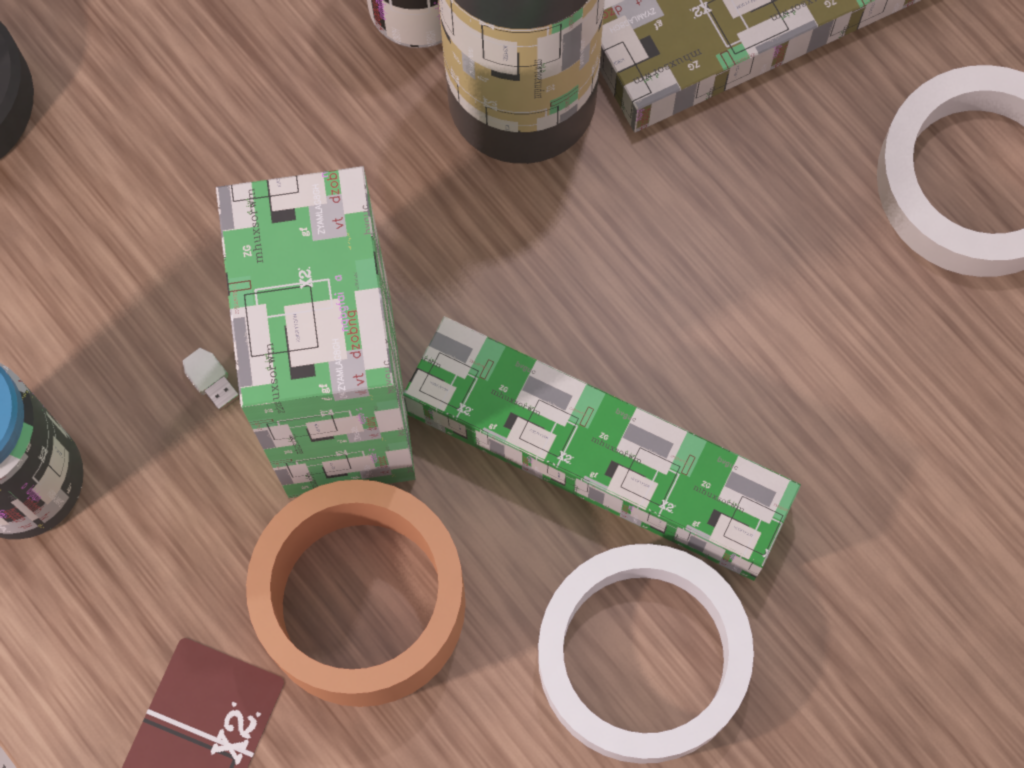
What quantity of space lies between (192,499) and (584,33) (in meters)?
0.290

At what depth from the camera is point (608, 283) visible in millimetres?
977

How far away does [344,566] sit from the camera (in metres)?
0.938

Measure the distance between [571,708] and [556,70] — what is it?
290 millimetres

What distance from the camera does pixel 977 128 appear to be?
99.8cm

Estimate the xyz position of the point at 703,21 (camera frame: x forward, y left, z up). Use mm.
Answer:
(984, -96, 181)

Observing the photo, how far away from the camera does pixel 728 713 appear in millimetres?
893

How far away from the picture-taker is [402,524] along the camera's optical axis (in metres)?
0.915

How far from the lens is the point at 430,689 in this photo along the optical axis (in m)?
0.921

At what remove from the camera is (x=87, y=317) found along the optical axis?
0.974 m

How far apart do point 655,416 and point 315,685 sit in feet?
0.654

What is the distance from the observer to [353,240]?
809mm

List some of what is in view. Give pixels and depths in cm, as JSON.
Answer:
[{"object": "box", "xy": [315, 329], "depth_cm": 79.8}]

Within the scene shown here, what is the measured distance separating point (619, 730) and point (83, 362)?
0.318 m

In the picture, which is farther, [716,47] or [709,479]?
[716,47]

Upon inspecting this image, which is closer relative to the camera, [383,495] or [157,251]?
[383,495]

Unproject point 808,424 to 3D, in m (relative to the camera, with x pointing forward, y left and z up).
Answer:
(0.956, -0.144, -0.020)
